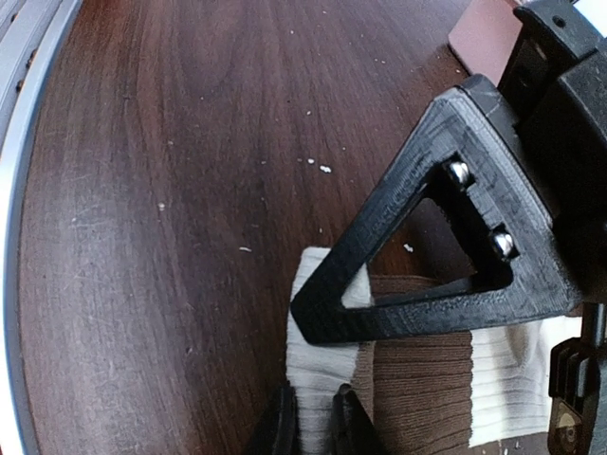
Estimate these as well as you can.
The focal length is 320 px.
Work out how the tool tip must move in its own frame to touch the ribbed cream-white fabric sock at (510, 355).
right by 10.3 centimeters, then down by 2.9 centimeters, then forward by 3.4 centimeters

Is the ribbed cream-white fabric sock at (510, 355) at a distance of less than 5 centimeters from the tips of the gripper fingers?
no

